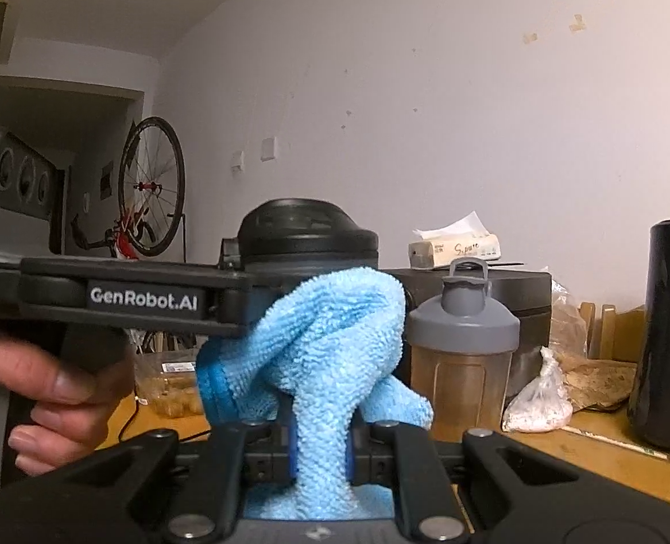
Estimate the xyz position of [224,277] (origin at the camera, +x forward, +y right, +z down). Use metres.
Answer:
(0.117, -0.031, 0.001)

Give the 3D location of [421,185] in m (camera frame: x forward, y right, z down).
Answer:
(1.146, 0.239, -0.240)

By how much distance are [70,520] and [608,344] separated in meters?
0.917

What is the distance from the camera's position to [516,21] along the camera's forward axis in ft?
2.983

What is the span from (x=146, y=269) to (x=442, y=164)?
3.543ft

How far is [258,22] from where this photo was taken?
1685mm

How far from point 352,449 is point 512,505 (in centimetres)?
4.4

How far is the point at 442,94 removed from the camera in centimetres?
108.5

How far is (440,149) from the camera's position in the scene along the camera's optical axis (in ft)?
3.610

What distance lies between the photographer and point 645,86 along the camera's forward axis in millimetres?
700

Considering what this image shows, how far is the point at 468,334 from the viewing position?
0.975 feet

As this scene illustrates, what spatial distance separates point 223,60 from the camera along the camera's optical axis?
6.174 feet

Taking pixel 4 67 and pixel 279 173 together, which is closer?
pixel 279 173

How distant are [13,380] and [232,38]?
6.923 ft

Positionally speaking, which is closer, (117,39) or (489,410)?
(489,410)

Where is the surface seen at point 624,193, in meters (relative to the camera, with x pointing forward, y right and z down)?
(0.763, 0.632, -0.181)

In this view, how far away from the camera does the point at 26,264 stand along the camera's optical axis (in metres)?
0.109

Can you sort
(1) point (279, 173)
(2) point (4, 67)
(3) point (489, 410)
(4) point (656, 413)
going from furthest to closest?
1. (2) point (4, 67)
2. (1) point (279, 173)
3. (4) point (656, 413)
4. (3) point (489, 410)

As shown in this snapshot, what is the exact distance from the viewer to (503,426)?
51.1 centimetres

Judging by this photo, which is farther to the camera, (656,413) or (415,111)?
(415,111)

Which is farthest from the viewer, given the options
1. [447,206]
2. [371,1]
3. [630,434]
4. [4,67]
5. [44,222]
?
[4,67]

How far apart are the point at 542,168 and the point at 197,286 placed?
979mm
